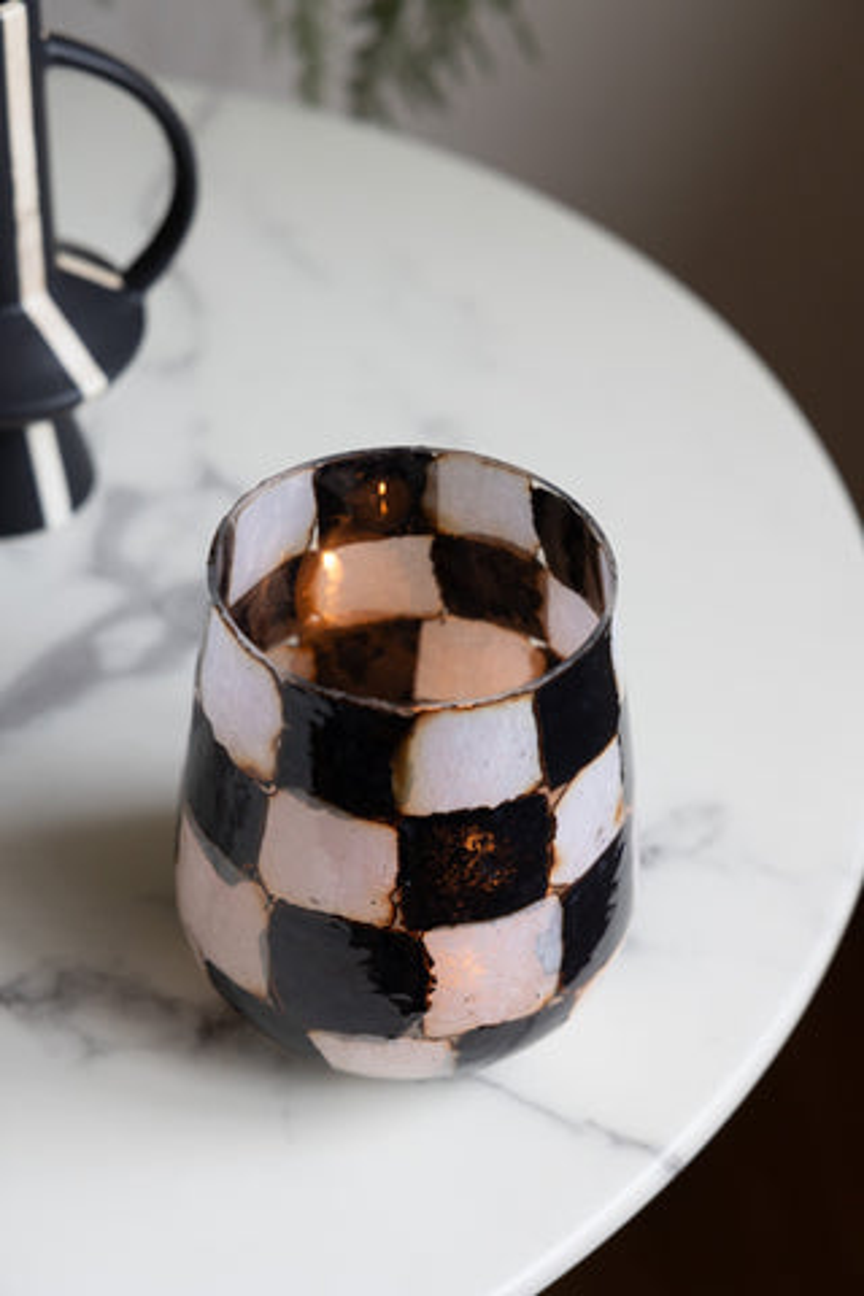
Checking: how far is the rim of glass holder at pixel column 376, row 700 from my camera right now?
Answer:
I'd say 64.4cm.
The glass candle holder at pixel column 406, row 762 — depth?
Answer:
Depth: 64.7cm.
How far away from the viewer does the vase handle at pixel column 174, row 139 sit?
Answer:
The depth is 92.4cm.
width check, the glass candle holder at pixel column 406, row 762 vs 20cm: is it wider
Write 1 for yes and 0 for no.
Answer:
0
